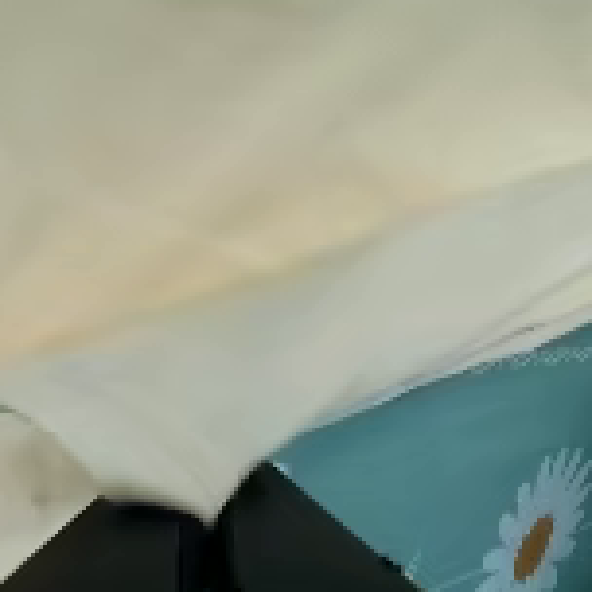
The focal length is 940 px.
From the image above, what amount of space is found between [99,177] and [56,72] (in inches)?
1.12

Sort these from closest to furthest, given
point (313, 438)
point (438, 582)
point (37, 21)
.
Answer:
1. point (37, 21)
2. point (313, 438)
3. point (438, 582)

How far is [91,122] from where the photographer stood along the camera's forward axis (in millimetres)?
225

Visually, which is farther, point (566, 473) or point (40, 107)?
point (566, 473)

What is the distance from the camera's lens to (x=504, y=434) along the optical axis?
0.450 metres

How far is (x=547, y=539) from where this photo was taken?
1.750 ft

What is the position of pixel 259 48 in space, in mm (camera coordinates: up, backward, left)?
(68, -258, 10)

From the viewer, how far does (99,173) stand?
0.230 meters

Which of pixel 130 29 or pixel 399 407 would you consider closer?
pixel 130 29

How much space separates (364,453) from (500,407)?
100 mm

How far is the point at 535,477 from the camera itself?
49.3 centimetres

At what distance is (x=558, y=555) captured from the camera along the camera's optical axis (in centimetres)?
55.4

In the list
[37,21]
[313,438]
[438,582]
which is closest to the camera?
[37,21]

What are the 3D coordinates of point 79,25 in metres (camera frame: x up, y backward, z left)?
(0.063, -0.215, 0.050)

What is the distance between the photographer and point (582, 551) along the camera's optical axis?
22.90 inches

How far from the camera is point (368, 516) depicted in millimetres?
379

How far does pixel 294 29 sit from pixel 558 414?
295 mm

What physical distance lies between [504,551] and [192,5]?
356mm

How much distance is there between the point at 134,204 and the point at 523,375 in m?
0.261

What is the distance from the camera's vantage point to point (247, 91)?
0.259 metres

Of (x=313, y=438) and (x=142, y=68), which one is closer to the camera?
(x=142, y=68)

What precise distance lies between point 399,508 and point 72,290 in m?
0.214

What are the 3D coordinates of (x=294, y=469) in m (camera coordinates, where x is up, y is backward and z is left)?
(-0.062, -0.332, 0.001)
